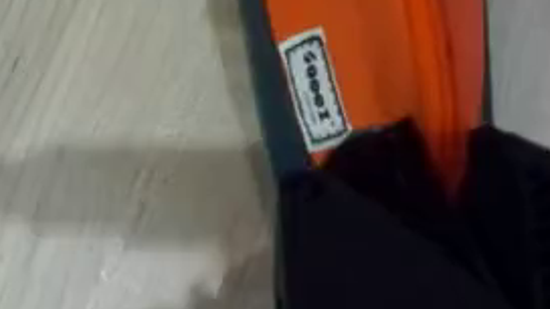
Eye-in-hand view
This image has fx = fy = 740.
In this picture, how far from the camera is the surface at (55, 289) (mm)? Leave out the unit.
257
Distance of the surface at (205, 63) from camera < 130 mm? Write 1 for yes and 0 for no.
0
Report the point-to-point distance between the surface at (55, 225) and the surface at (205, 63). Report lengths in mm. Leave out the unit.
79
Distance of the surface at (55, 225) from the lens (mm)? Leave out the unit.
260
